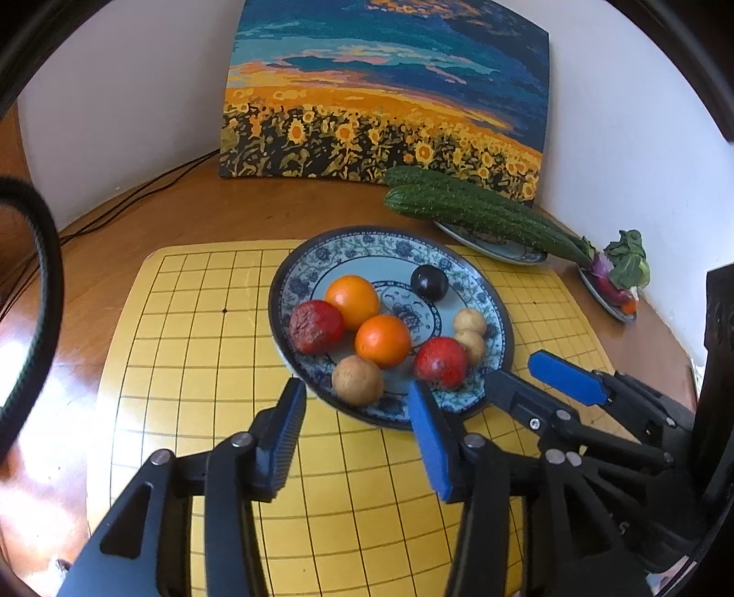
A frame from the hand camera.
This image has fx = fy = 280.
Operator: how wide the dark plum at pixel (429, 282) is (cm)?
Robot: 3.0 centimeters
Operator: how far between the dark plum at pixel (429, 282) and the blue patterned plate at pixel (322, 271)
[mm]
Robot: 80 millimeters
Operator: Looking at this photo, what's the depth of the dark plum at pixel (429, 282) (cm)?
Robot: 19.8 centimeters
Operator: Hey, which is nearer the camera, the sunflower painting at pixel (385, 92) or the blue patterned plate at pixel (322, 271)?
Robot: the blue patterned plate
